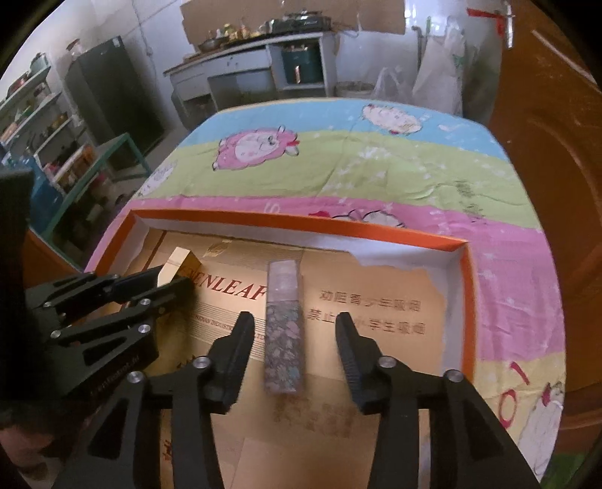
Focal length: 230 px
Of point column 245, row 342 and point column 455, row 122, which sits deeper in the scene? point column 455, row 122
Is it the case that the tray near column 301, row 222 is closer to the camera than point column 226, row 363? Reply YES or NO. NO.
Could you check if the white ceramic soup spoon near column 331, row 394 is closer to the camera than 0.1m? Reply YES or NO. White ceramic soup spoon not visible.
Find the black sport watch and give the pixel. Not visible.
